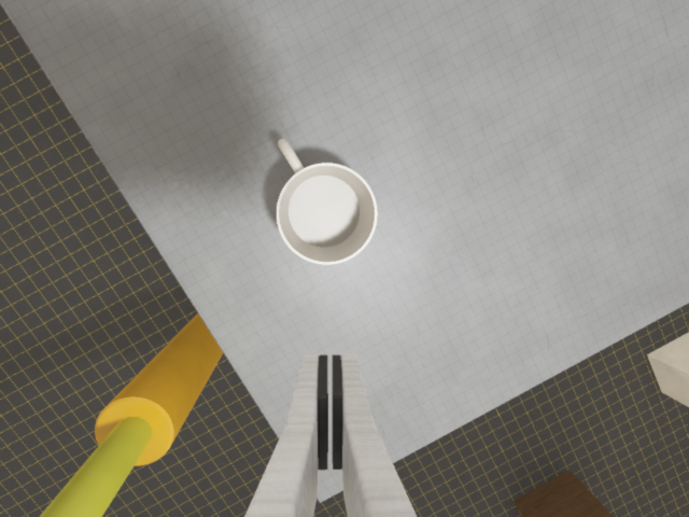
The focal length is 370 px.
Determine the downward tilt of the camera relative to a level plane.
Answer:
about 80°
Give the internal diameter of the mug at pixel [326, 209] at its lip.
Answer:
about 9.2 cm
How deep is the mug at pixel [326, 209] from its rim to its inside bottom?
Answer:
about 8.0 cm
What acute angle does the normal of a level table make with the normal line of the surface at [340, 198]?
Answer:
about 0°
